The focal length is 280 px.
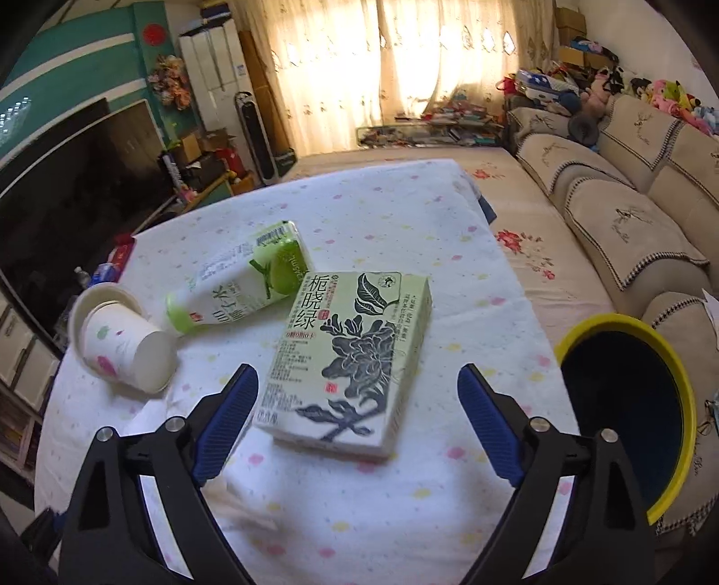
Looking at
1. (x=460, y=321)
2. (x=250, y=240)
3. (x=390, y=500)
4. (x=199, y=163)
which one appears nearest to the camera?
(x=390, y=500)

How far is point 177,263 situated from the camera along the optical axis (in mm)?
323

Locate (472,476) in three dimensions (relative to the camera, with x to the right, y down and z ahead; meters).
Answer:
(0.064, 0.100, 0.119)

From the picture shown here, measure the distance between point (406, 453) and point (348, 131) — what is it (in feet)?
9.250

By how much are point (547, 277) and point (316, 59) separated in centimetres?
258.6

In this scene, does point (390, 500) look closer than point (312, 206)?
Yes

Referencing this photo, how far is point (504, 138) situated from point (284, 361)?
2486 millimetres

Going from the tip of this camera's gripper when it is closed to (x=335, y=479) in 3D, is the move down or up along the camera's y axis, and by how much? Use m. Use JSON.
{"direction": "down", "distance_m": 0.069}

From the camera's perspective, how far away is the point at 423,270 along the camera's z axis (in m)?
0.233

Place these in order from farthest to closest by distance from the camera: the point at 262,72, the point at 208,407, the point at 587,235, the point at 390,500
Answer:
the point at 262,72, the point at 587,235, the point at 390,500, the point at 208,407

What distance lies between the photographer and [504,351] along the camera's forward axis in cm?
16.7

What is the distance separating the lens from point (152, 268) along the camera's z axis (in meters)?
0.329

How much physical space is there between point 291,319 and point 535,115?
2086mm

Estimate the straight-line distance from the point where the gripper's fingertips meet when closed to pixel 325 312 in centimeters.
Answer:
5.8

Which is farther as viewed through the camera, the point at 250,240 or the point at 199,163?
the point at 199,163

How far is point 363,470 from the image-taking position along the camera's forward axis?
13.4 cm

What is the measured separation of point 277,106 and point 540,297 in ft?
9.034

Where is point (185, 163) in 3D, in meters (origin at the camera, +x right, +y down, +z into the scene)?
(-1.260, -0.968, 1.579)

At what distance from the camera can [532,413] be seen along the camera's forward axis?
134 mm

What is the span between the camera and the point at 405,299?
17.4 centimetres

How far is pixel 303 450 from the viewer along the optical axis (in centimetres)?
14.6

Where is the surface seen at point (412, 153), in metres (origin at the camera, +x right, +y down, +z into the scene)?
(0.432, -1.086, 1.905)

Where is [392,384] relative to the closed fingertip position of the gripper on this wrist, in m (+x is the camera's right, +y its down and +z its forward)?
(0.017, 0.010, 0.008)

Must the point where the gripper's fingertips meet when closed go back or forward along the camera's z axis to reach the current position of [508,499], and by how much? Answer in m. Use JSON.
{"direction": "back", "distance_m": 0.026}

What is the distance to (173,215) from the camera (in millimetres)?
1461

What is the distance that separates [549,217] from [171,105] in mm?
2830

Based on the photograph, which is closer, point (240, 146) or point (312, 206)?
point (312, 206)
